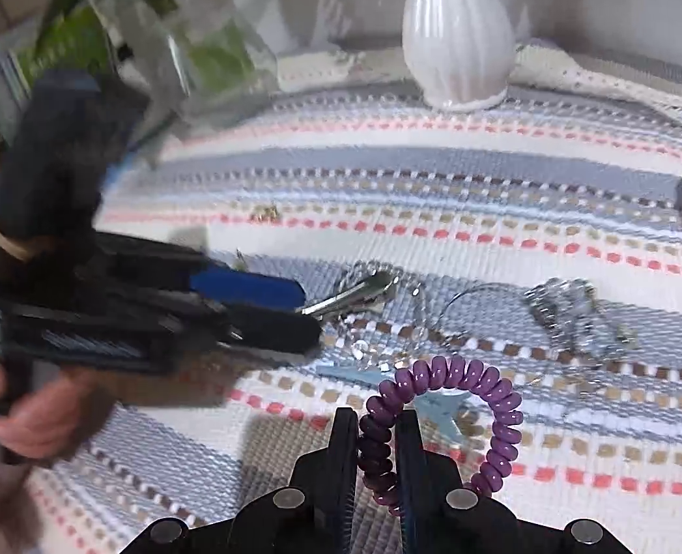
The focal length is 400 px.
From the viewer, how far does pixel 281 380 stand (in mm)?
199

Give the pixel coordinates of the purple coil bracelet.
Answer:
[455,392]

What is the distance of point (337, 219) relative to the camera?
0.872 feet

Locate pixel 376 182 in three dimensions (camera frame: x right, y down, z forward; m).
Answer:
(0.024, -0.068, 0.281)

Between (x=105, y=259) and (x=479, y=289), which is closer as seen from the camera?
(x=105, y=259)

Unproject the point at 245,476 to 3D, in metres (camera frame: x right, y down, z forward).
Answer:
(-0.047, 0.092, 0.170)

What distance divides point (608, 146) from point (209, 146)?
0.38m

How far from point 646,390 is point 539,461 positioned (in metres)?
0.06

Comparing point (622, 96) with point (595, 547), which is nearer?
point (595, 547)

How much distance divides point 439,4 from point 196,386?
0.31m

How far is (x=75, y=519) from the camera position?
0.17m

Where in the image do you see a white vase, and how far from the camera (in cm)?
(455, 27), 25.4 cm

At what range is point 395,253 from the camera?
234 mm

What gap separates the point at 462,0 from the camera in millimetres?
240

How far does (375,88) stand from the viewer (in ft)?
1.28

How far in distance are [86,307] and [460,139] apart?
27.5cm

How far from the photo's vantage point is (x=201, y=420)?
0.20 metres

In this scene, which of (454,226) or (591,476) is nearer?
(591,476)

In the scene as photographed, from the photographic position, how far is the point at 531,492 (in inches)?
5.11
